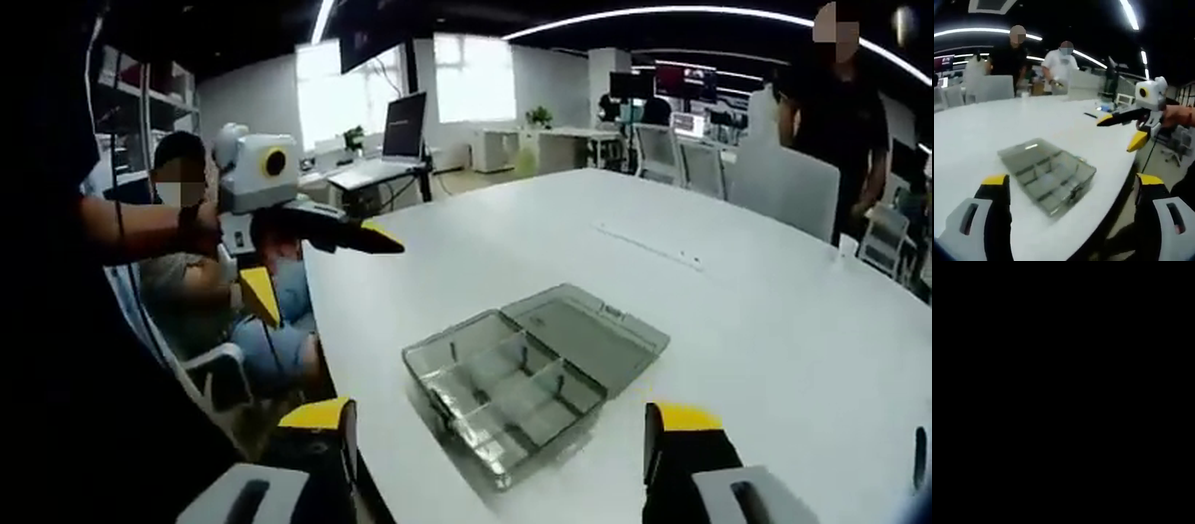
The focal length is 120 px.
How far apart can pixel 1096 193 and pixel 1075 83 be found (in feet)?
3.958

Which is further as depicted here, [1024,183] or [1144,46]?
[1144,46]

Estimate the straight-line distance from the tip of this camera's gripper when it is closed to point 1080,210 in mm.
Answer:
155

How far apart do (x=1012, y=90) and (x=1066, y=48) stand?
1.014 metres

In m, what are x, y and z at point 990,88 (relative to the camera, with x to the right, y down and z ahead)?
(-0.783, -0.426, 0.978)

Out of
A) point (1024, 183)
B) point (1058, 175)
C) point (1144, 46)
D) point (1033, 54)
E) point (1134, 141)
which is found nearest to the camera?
point (1134, 141)

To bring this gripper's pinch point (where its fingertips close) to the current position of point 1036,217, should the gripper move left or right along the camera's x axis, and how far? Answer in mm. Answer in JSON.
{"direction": "left", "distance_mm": 64}

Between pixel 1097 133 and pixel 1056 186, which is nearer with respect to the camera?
pixel 1056 186

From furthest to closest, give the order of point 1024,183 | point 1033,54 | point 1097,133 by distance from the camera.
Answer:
point 1033,54
point 1097,133
point 1024,183

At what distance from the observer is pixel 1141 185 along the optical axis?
0.075m

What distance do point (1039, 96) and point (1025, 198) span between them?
1.240 meters

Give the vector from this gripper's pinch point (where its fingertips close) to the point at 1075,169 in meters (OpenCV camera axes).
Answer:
(0.026, 0.065, 0.191)

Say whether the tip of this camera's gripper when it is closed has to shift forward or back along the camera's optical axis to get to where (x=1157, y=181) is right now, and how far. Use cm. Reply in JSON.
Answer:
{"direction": "back", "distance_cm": 5.4}

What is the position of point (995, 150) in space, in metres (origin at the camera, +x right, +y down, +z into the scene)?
(-0.242, 0.070, 0.347)

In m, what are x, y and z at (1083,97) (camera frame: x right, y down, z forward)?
(0.250, -0.429, 1.451)

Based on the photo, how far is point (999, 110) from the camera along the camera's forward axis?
73.5 cm

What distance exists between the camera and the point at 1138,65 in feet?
12.466

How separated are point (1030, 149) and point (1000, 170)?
126 mm

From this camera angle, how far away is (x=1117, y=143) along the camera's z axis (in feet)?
1.651

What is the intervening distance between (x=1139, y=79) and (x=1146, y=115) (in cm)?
550.7

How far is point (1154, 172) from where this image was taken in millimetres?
1395

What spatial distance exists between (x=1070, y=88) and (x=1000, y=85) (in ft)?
2.545

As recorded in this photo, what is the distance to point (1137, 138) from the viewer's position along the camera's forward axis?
0.184 m

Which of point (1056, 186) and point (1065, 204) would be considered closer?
point (1065, 204)

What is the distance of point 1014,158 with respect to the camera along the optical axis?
1.009 ft

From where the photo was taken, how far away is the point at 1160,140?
7.782 feet

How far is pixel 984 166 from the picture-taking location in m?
0.269
